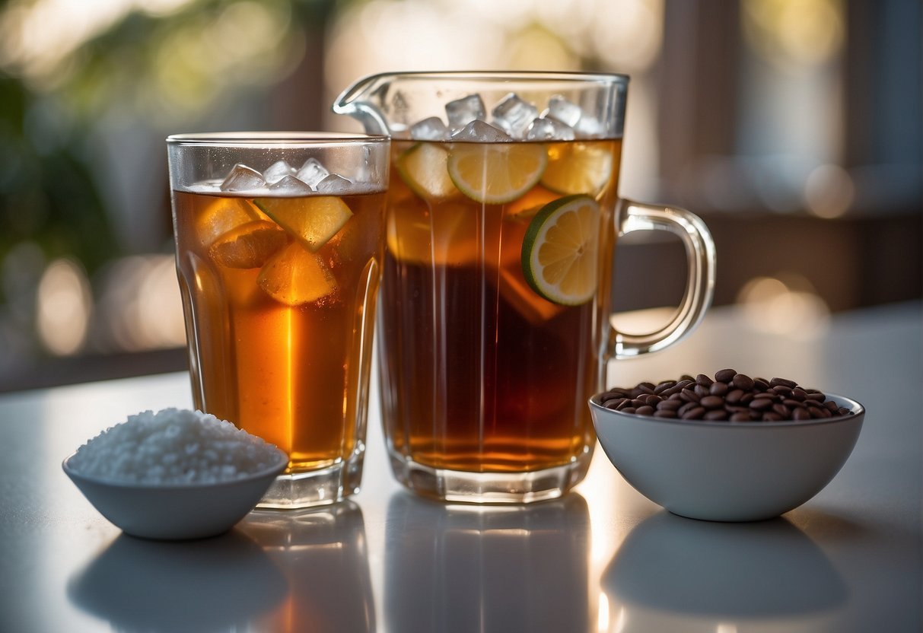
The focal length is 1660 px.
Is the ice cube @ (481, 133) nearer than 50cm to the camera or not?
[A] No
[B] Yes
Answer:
A
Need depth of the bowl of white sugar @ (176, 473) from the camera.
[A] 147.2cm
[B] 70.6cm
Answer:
B
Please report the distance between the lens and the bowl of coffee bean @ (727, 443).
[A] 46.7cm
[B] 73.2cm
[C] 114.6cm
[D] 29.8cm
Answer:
B
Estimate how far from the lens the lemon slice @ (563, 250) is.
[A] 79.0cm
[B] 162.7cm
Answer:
A
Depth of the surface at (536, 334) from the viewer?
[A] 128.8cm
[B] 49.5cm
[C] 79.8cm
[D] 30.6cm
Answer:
C
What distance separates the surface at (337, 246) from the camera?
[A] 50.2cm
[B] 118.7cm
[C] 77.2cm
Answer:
C
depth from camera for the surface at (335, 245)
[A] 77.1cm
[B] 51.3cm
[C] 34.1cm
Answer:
A
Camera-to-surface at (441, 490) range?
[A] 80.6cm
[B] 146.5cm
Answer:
A
